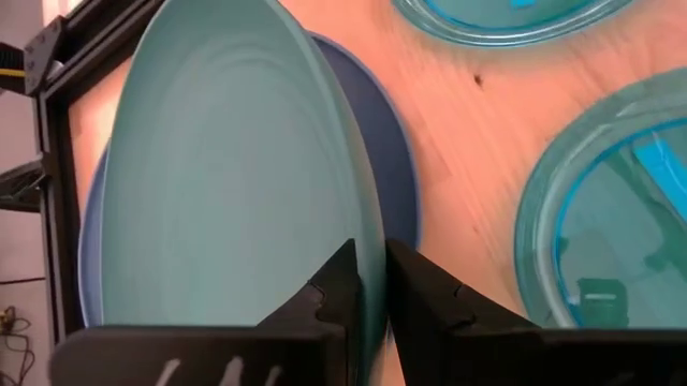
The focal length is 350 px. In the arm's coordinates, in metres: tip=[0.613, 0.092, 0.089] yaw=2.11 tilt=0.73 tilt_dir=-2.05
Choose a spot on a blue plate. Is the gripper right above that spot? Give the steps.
Blue plate: at (388, 150)
Going straight down, the gripper lands at: (432, 268)
Gap right in the image: about -0.018 m
Gap up in the image: about 0.063 m
Image right, in the arm's axes = (cos(yaw), sin(yaw)) = (cos(2.11), sin(2.11)) = (-0.513, 0.858)
Image up, in the arm's axes = (-sin(yaw), cos(yaw)) = (-0.858, -0.513)
Move = gap right * image right + gap up * image up = -0.018 * (-0.513, 0.858) + 0.063 * (-0.858, -0.513) = (-0.045, -0.048) m
Target = tip + move = (0.613, 0.092) + (-0.045, -0.048) = (0.568, 0.044) m
Length of the move = sqrt((-0.045)^2 + (-0.048)^2) = 0.066 m
Lined up (within 0.02 m)? 0.066 >= 0.02, so no
